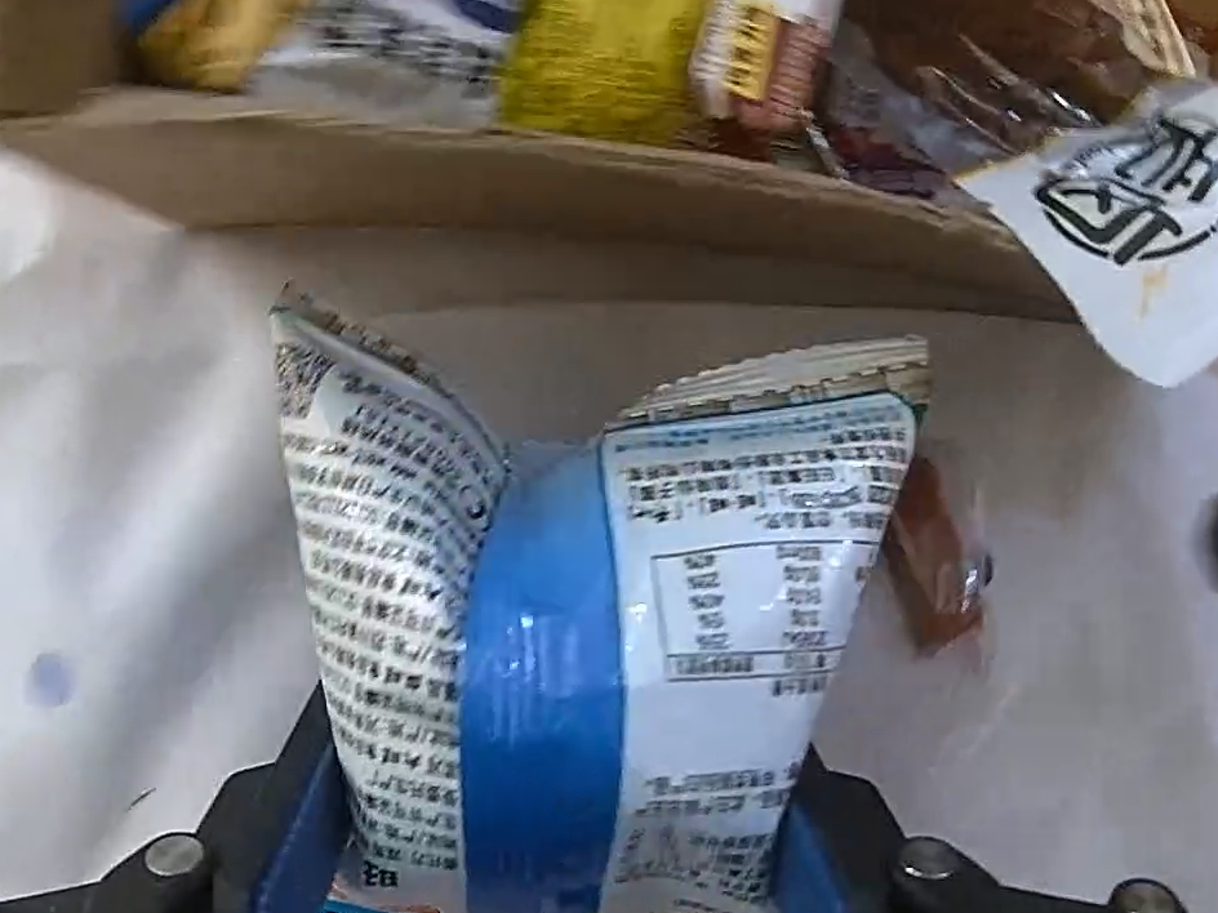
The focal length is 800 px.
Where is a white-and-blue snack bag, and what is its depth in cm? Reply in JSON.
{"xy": [582, 660], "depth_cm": 8.5}
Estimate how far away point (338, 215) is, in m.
0.129
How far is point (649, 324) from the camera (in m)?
0.148
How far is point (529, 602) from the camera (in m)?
0.088
